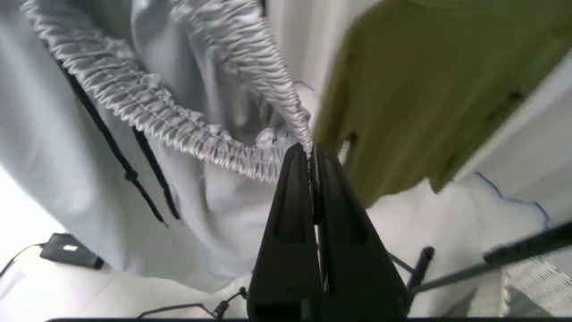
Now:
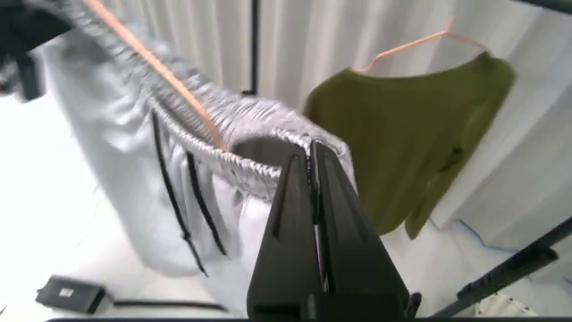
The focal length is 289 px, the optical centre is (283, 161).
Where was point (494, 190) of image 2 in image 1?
[524, 143]
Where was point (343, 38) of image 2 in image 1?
out of view
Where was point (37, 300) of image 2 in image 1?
[42, 255]
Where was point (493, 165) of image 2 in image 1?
[532, 115]
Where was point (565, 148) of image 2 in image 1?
out of view
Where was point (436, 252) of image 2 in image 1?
[452, 206]
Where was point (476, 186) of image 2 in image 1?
[507, 138]
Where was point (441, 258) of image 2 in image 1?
[456, 212]
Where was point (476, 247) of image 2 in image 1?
[494, 201]
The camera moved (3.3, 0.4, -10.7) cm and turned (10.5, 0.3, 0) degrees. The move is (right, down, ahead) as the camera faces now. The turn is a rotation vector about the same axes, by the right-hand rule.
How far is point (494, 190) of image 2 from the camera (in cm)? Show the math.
Match in image 1: (524, 143)
Lens distortion: too large to triangulate
Depth ≈ 118.9 cm
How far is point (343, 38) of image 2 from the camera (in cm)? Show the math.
Match in image 1: out of view, so can't triangulate
Depth ≈ 117.4 cm
